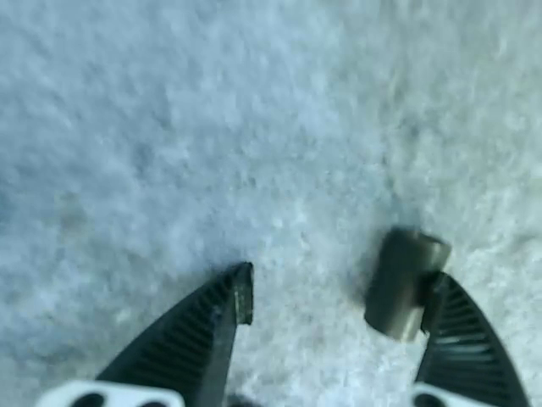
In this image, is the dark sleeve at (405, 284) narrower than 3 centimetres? Yes.
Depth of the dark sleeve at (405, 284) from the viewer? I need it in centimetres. Approximately 12.1 centimetres.
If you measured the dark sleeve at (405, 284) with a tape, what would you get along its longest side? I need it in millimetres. I make the dark sleeve at (405, 284) about 35 millimetres.
